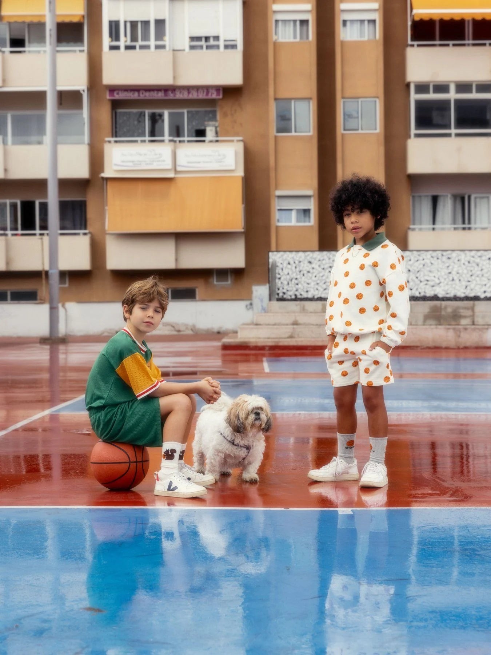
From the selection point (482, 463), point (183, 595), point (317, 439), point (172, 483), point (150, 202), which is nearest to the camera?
point (183, 595)

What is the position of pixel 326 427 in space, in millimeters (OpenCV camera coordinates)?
(833, 1024, 9883)

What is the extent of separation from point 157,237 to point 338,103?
902 centimetres

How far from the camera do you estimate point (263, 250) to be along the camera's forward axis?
130 ft

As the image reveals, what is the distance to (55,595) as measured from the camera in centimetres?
400

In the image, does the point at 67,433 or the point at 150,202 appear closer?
the point at 67,433

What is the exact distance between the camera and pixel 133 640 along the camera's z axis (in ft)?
11.4

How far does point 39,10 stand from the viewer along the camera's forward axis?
38.7 meters

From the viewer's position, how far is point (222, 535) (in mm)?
5066

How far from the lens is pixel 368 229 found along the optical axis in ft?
21.4

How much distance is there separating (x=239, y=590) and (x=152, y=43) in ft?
122

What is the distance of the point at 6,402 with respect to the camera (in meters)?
12.5

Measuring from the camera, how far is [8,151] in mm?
38594

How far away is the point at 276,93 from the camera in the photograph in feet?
127

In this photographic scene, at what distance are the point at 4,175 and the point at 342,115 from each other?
544 inches

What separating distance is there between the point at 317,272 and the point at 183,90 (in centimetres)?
1455

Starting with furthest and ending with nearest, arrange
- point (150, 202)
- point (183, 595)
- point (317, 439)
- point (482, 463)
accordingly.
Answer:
point (150, 202)
point (317, 439)
point (482, 463)
point (183, 595)

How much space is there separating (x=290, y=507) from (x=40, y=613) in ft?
7.76

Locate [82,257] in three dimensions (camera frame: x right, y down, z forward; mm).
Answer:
(-6627, -2838, 38906)

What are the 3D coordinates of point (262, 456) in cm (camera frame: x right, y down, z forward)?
(12, 91, 676)

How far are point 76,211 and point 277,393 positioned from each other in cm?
2836

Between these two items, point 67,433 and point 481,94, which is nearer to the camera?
point 67,433

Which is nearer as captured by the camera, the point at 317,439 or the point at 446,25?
the point at 317,439
